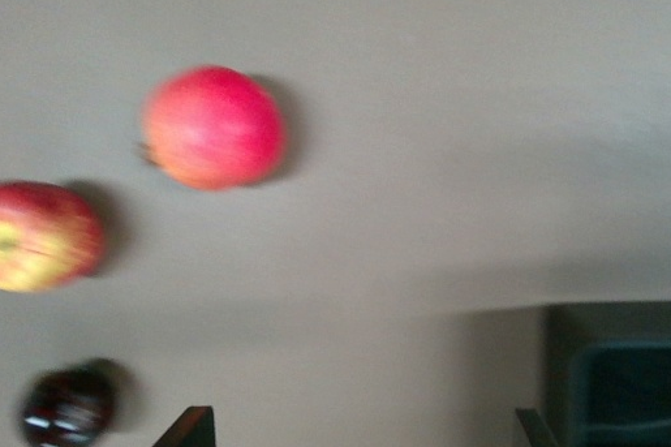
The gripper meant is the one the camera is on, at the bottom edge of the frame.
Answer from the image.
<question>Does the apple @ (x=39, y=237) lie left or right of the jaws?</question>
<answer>Left.</answer>
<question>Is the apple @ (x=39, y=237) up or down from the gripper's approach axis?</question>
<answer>Up.</answer>
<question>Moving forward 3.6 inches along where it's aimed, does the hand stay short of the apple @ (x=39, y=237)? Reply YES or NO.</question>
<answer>YES.</answer>
